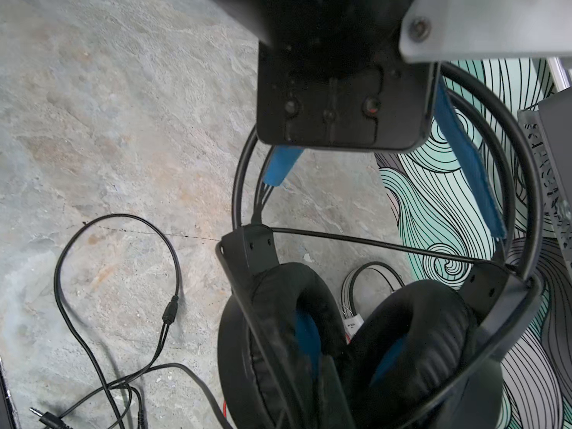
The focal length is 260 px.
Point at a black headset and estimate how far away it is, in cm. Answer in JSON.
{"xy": [402, 390], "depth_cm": 11.2}
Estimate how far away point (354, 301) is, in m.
0.557
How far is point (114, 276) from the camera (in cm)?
32.9
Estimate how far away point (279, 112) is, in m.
0.103
